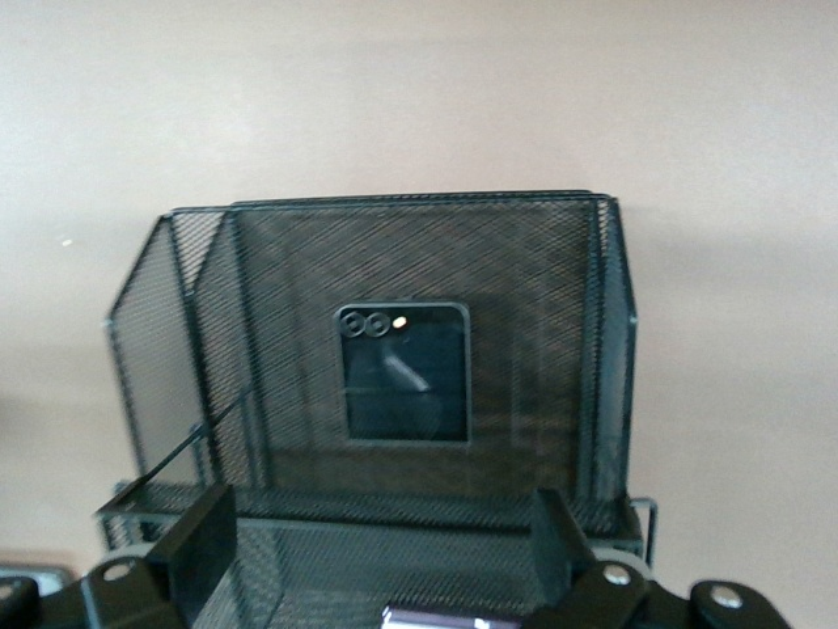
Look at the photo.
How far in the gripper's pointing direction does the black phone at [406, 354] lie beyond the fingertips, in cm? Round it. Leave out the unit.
11
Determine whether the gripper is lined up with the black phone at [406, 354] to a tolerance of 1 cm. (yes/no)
No
